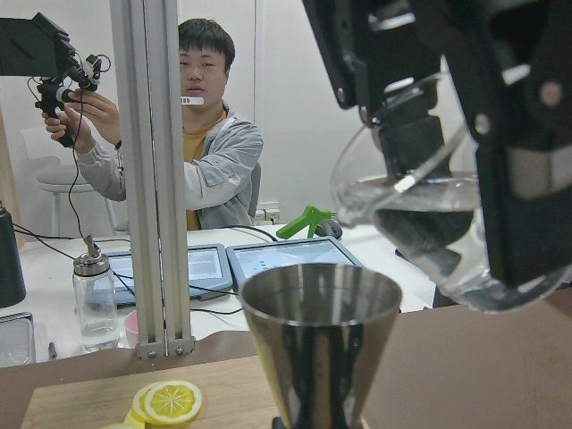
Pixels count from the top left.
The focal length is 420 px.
Operator: Distance between the spot at 279,69 and the person at 210,152 please
Give it in mm. Leave out the unit.
Robot: 1339
Operator: Measure the straight-line distance from the spot at 136,161 to the spot at 458,240. Give it in mm. Leave out the unit.
Robot: 388
Operator: Any idea how far the spot at 459,317 is from the spot at 329,346 (mm)? Leave out the unit.
Robot: 604
Operator: Give me the depth of the spot at 329,346. Give it in mm. Leave out the unit.
Robot: 106
Operator: How far into the scene is the person at 210,152, counting from the camera (mm)? Leave out the unit.
Robot: 1233
Operator: how much further back is the spot at 279,69 compared to the spot at 458,240
Give it in mm. Leave out the unit.
Robot: 2262
Operator: Need depth of the spot at 516,181 from the camera. Give it in mm. Leave out the unit.
Robot: 91
Operator: Please report the distance between the lens and the spot at 136,161. Give it in mm. Leave out the unit.
Robot: 443
